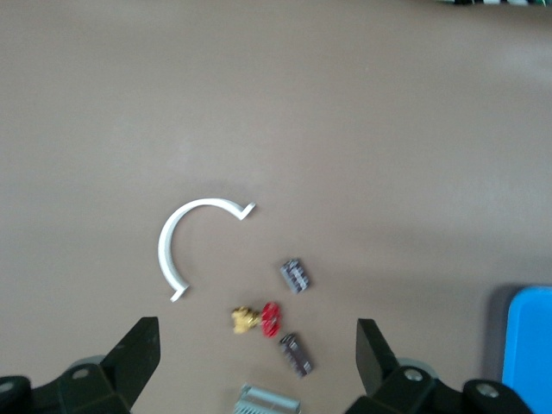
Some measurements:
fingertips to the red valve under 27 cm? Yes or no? no
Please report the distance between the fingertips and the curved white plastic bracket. My estimate: 40.8 cm.
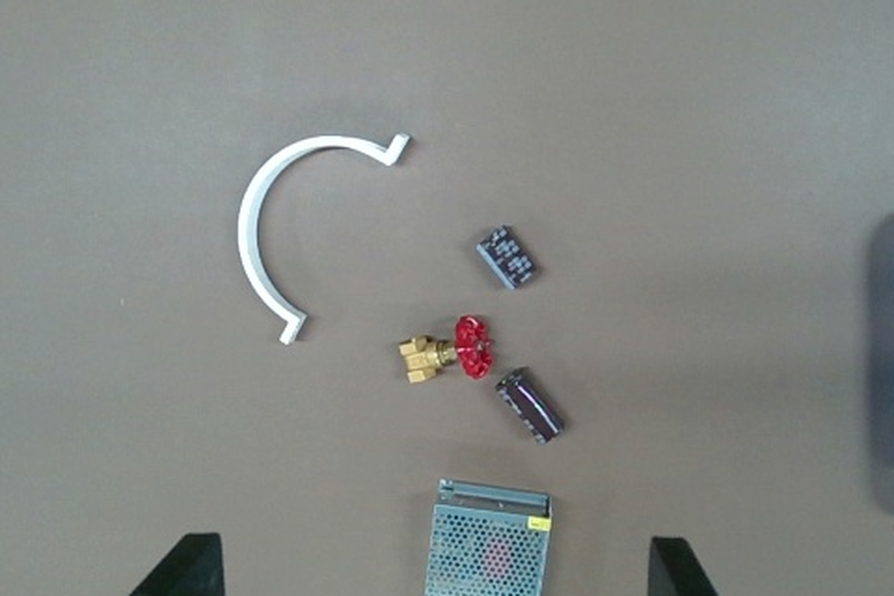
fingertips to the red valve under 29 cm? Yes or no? no
